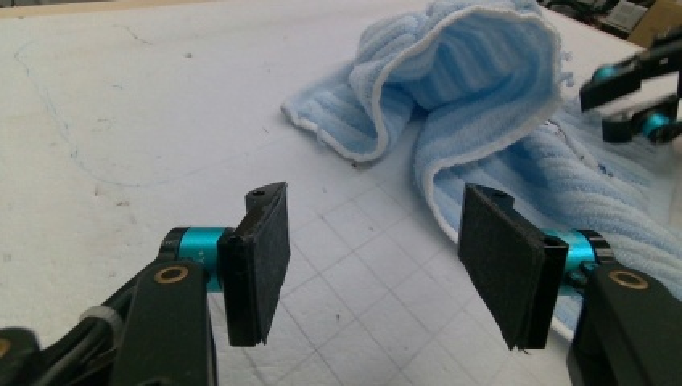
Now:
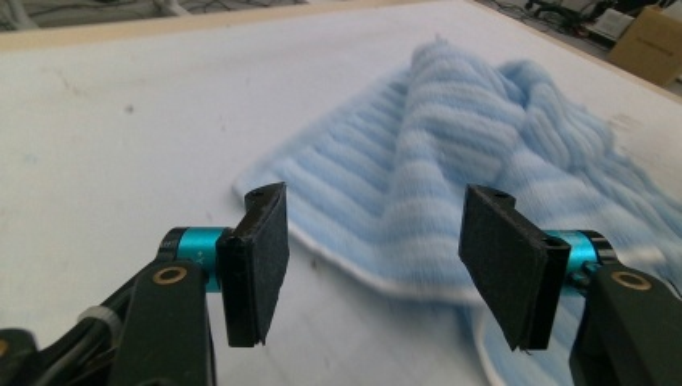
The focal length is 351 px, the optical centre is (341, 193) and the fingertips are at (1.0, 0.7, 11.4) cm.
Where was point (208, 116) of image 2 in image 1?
[254, 61]
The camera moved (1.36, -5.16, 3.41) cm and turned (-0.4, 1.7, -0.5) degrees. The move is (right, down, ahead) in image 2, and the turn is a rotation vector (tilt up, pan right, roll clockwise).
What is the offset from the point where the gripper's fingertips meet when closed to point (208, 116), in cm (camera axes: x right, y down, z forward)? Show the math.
Same point in image 1: (254, 61)
Lens distortion: small
With the camera's turn undone = (254, 61) rotated by (0.4, -1.7, 0.5) degrees = (244, 56)
Parallax in y = 56 − 116 = -60 px
Pixels from centre = 56 − 193 = -137 px
Depth = (focal length × move down − pixels from centre × move ahead) / parallax = (351 × (-5.16) − (-137) × 3.41) / (-60) = (-1811.16 − (-467.17)) / (-60) = -1343.99 / (-60) = 22.4 cm
Right of the camera = (x − centre x) × depth / focal length = (208 − 341) × 22.4 / 351 = -8.5 cm
Down from the camera = (y − centre y) × depth / focal length = (116 − 193) × 22.4 / 351 = -4.9 cm
Offset = (right, down, depth) − fingertips = (-8.5, -4.9, 22.4) − (1.0, 0.7, 11.4) = (-9.5, -5.6, 11.0) cm
Between the fingers? no
